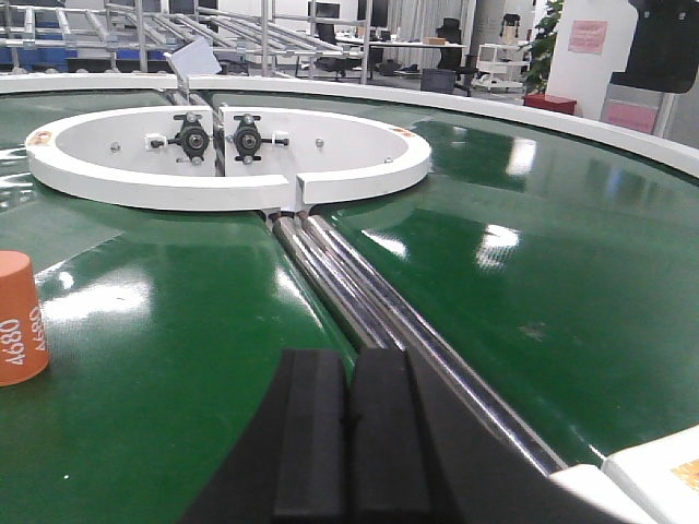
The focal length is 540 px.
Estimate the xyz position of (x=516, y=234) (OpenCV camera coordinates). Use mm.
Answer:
(206, -11, 674)

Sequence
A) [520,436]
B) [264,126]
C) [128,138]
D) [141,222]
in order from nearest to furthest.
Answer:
1. [520,436]
2. [141,222]
3. [128,138]
4. [264,126]

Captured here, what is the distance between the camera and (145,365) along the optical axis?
15.22 inches

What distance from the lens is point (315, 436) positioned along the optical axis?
0.09 meters

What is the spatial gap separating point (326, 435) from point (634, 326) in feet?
1.53

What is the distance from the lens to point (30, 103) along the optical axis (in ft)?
4.13

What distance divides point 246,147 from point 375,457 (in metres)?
1.11

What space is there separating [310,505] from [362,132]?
1055 millimetres

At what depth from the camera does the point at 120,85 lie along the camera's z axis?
149.9cm

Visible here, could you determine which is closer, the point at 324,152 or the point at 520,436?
the point at 520,436

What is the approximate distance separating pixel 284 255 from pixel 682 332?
379 mm

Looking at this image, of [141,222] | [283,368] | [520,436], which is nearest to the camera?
[283,368]

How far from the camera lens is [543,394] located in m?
0.38

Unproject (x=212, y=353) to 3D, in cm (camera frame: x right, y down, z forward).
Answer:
(-10.3, 8.3, 40.4)

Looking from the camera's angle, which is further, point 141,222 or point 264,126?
point 264,126

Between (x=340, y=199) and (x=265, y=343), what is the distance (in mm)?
331

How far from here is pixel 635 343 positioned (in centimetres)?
45.5

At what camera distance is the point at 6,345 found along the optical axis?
0.35 m

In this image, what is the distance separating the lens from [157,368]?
1.258 feet

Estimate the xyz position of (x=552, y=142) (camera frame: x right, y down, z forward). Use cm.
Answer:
(45.4, -22.6, 122.3)

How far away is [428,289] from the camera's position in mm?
521

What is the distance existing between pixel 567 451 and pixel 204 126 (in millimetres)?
967
